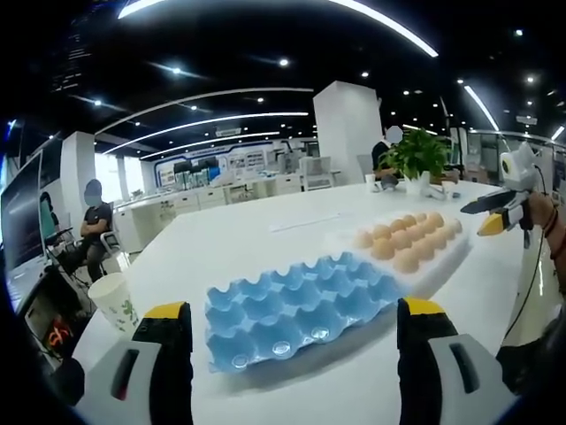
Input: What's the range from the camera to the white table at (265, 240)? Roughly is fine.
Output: 51 cm
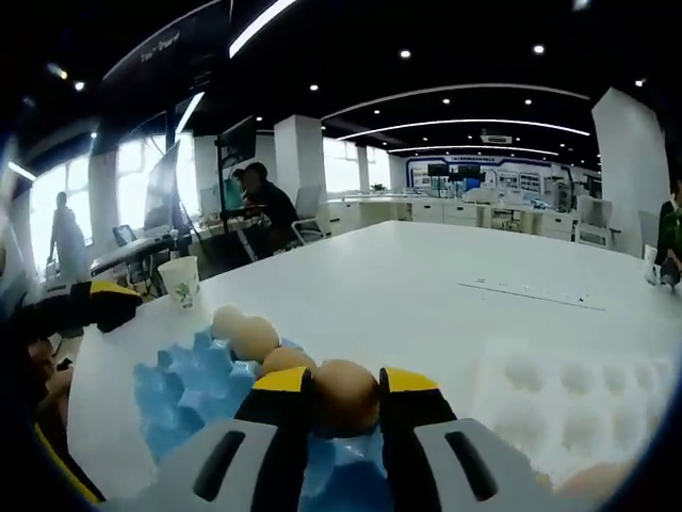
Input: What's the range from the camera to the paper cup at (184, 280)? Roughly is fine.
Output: 28 cm
